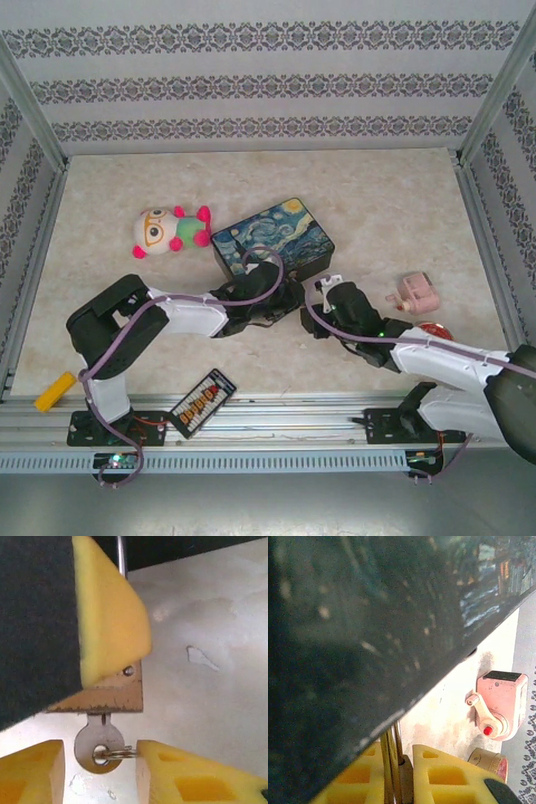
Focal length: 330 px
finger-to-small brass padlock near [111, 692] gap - 0.02 m.
